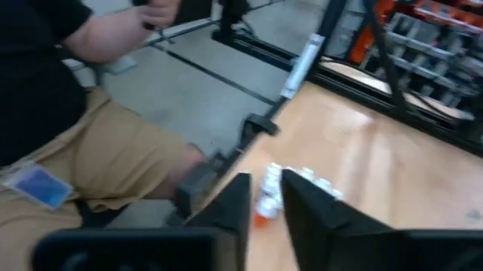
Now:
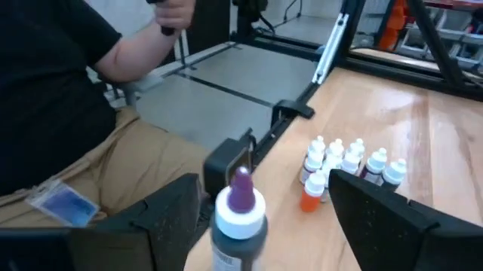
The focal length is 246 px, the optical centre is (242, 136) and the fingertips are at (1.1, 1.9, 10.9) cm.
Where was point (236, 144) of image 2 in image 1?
[203, 168]
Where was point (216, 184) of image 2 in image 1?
[183, 202]
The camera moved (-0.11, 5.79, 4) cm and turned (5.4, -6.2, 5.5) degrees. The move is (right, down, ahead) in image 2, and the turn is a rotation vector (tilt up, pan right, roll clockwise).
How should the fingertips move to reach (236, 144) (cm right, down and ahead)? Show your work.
In image 1: (203, 168)
Lens distortion: small
Corrected for the turn = (203, 168) rotated by (-5.4, 6.2, -5.5) degrees = (234, 194)
Parallax in y = 194 − 144 = 50 px
Pixels from centre = 194 − 136 = 58 px
Depth = (focal length × move down − pixels from centre × move ahead) ÷ parallax = (246 × 5.79 − 58 × 4) ÷ 50 = (1424.34 − 232) ÷ 50 = 1192.34 ÷ 50 = 23.8 cm
Right of the camera = (x − centre x) × depth ÷ focal length = (236 − 242) × 23.8 ÷ 246 = -0.6 cm
Down from the camera = (y − centre y) × depth ÷ focal length = (144 − 136) × 23.8 ÷ 246 = 0.8 cm
From the fingertips = (right, down, depth) − fingertips = (-0.6, 0.8, 23.8) − (1.1, 1.9, 10.9) = (-1.7, -1.1, 12.9) cm
Between the fingers? no
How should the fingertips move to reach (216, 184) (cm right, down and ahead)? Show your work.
In image 1: (183, 202)
Lens distortion: small
Corrected for the turn = (183, 202) rotated by (-5.4, 6.2, -5.5) degrees = (217, 230)
Parallax in y = 230 − 184 = 46 px
Pixels from centre = 230 − 136 = 94 px
Depth = (focal length × move down − pixels from centre × move ahead) ÷ parallax = (246 × 5.79 − 94 × 4) ÷ 46 = (1424.34 − 376) ÷ 46 = 1048.34 ÷ 46 = 22.8 cm
Right of the camera = (x − centre x) × depth ÷ focal length = (216 − 242) × 22.8 ÷ 246 = -2.4 cm
Down from the camera = (y − centre y) × depth ÷ focal length = (184 − 136) × 22.8 ÷ 246 = 4.4 cm
From the fingertips = (right, down, depth) − fingertips = (-2.4, 4.4, 22.8) − (1.1, 1.9, 10.9) = (-3.5, 2.5, 11.9) cm
Between the fingers? no
